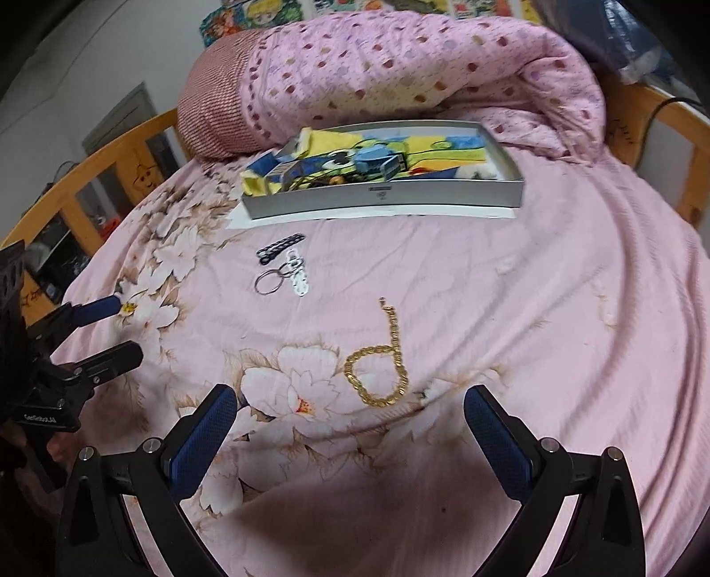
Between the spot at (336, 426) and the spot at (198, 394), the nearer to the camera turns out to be the spot at (336, 426).
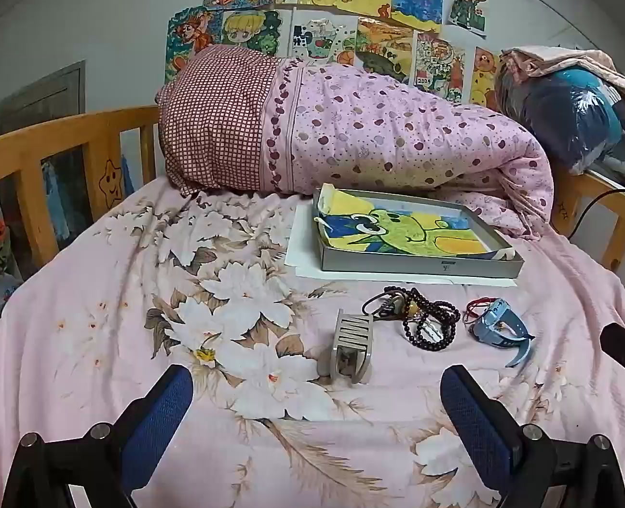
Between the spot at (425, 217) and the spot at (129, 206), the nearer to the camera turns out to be the spot at (129, 206).
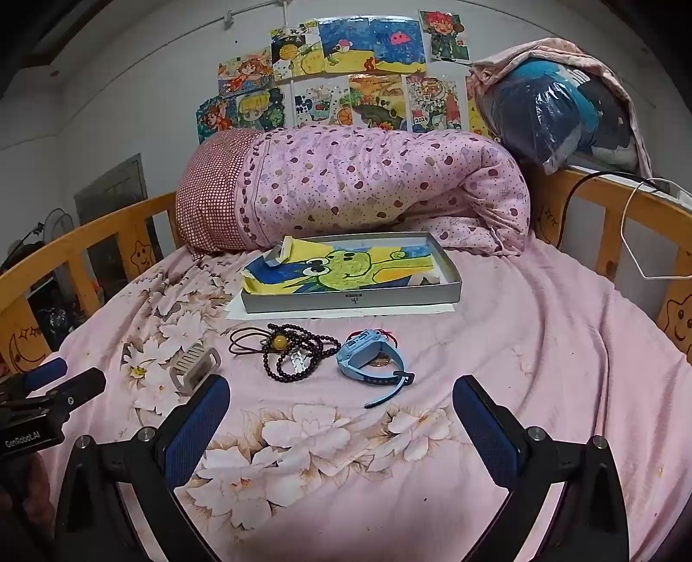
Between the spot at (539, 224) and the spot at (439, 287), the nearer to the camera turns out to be the spot at (439, 287).
